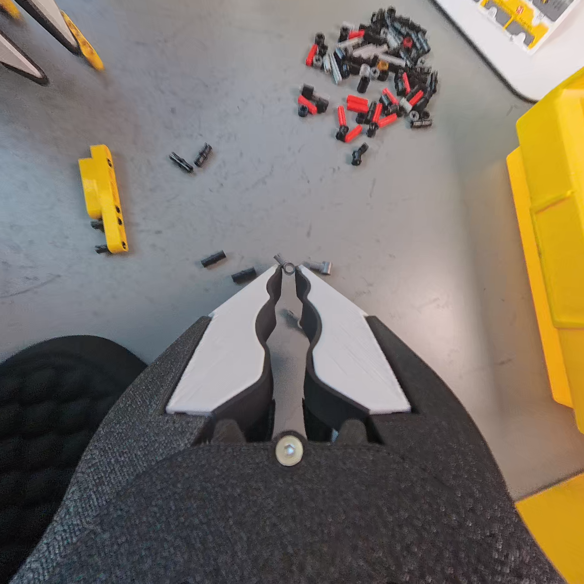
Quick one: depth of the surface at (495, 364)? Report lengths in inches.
6.9 in.
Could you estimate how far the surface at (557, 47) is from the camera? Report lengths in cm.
21.1 cm.
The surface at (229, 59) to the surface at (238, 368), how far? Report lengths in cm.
22.5 cm.
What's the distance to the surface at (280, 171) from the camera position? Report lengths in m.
0.176 m.
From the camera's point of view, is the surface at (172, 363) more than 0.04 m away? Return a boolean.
True
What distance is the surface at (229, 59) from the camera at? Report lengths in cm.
18.2 cm.
